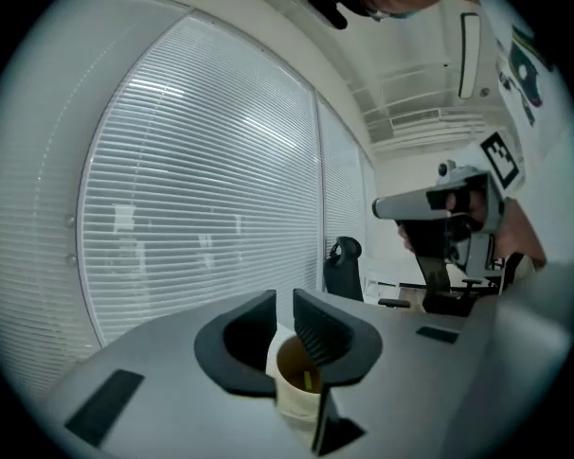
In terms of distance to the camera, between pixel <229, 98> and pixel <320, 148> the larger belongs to pixel <320, 148>.
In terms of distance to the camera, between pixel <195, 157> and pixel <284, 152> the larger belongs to pixel <284, 152>.
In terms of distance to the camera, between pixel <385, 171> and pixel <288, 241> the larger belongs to pixel <385, 171>.
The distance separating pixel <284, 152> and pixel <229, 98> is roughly 36.2 cm.
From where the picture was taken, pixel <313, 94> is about 91.2 cm away.
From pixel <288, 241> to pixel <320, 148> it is 73.5 cm.
